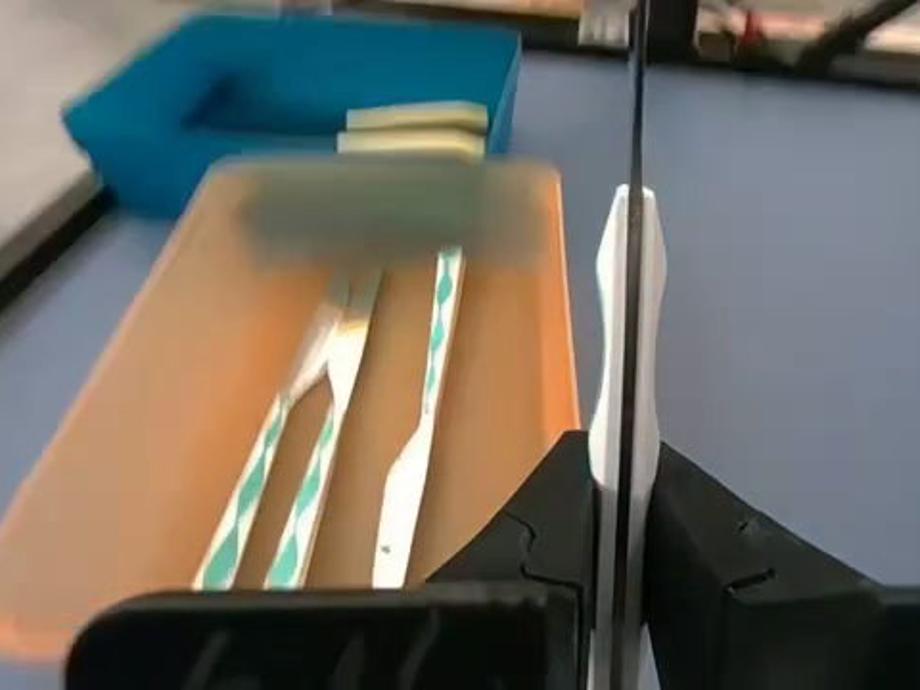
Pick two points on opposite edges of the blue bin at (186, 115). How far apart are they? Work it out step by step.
True size ≈ 29.4 cm
Edges: (71, 138), (519, 50)
Size in pixels = sqrt((519 - 71)^2 + (138 - 50)^2) = 457 px
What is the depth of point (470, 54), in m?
0.470
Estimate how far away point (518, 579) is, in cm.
5.9
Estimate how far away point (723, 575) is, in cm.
6.0
